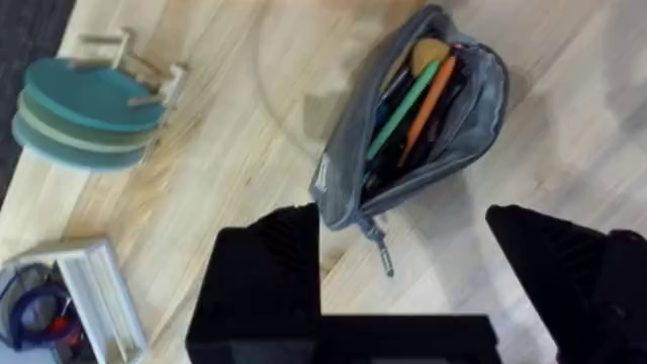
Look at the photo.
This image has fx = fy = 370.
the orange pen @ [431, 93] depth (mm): 341
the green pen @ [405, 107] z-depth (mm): 352
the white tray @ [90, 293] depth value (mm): 490
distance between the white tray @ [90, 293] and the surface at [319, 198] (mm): 345
